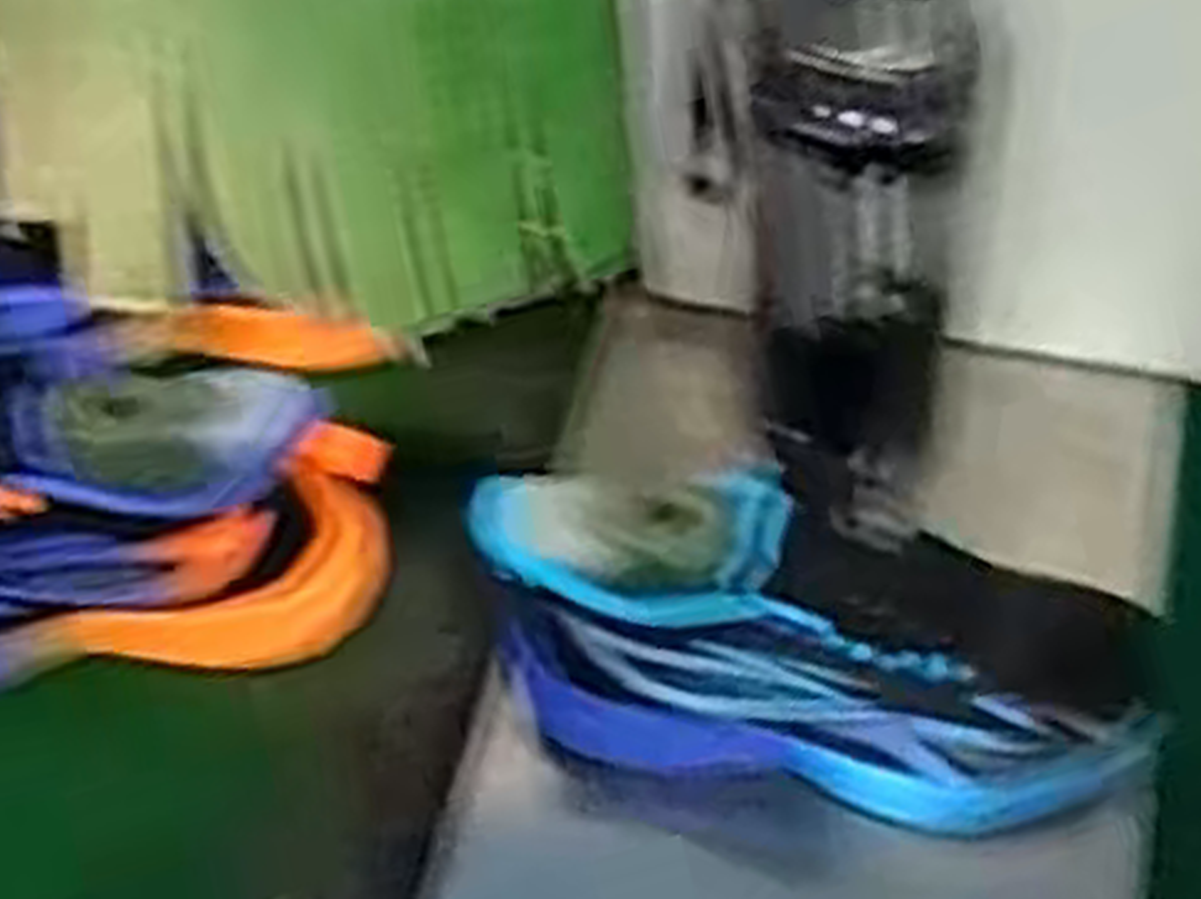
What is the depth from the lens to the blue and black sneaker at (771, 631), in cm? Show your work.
Edges: (488, 574), (1158, 713)
Physical span parallel to the image plane: about 23.5 cm
Span in the image = sqrt((1158 - 488)^2 + (713 - 574)^2) = 684 px
Focal length: about 1770 px
Depth = focal length * physical span / span in the image = 1770 * 23.5 / 684 = 60.8 cm
